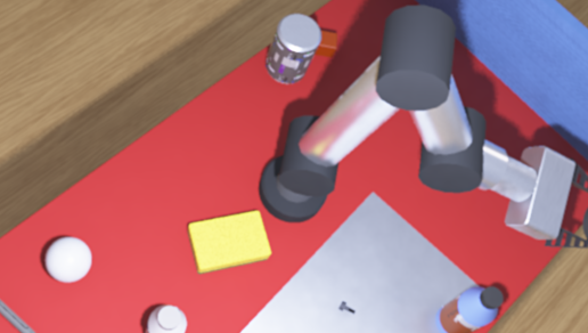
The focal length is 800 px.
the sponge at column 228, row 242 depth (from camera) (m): 1.20
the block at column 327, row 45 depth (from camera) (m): 1.40
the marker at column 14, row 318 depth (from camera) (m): 1.10
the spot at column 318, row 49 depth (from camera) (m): 1.40
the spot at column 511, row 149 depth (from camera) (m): 1.43
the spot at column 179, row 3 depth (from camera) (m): 2.41
